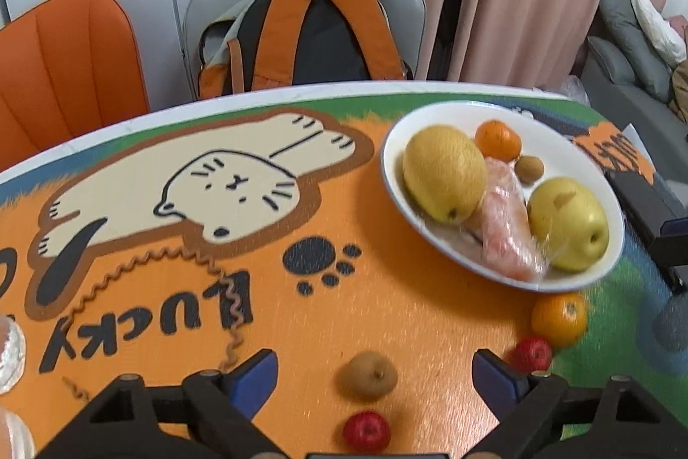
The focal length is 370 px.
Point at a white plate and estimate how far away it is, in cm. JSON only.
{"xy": [562, 159], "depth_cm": 30.9}
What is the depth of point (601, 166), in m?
0.366
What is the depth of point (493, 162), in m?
0.297
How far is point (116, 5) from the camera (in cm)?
50.1
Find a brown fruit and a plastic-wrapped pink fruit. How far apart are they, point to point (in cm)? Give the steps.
Brown fruit: at (370, 375), depth ≈ 18.7 cm
Plastic-wrapped pink fruit: at (510, 251), depth ≈ 20.4 cm
Offset across the image ≈ 10.4 cm
Depth offset = 20.4 - 18.7 = 1.7 cm
Distance = √(offset across the image² + depth offset²) = √(10.4² + 1.7²) = 10.5 cm
